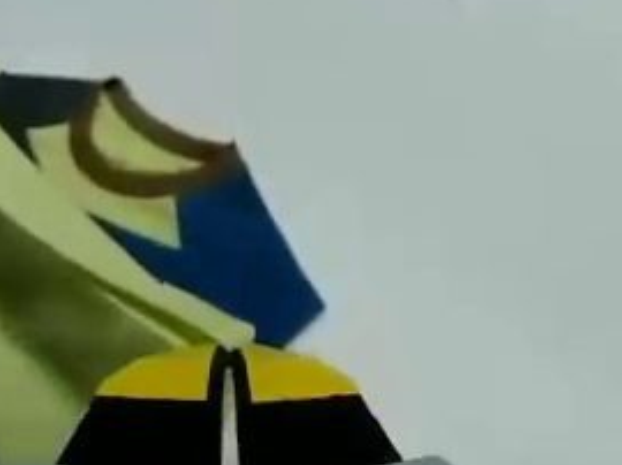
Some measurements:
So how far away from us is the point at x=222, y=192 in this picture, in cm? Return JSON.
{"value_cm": 28.9}
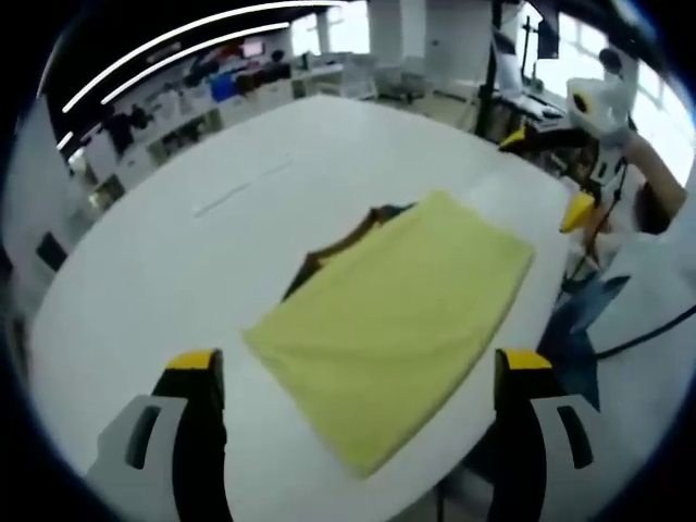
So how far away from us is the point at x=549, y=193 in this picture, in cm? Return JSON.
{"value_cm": 38.1}
